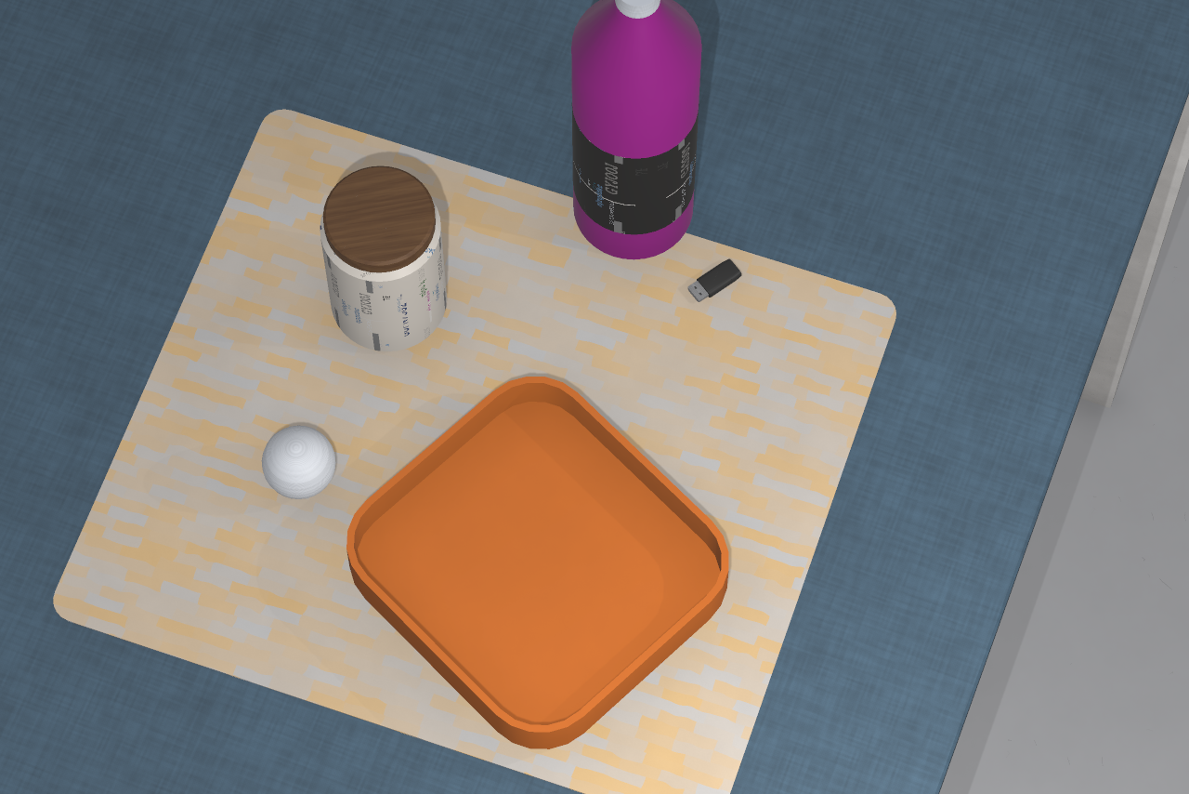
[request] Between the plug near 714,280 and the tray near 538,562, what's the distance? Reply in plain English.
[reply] It's about 0.25 m.
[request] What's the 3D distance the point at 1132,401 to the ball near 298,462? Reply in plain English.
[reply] My estimate is 1.28 m.
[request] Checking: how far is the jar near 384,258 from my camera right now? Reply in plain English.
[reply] The jar near 384,258 sits about 2.48 m away.
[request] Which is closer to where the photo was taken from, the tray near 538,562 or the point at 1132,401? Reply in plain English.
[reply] It's the tray near 538,562.
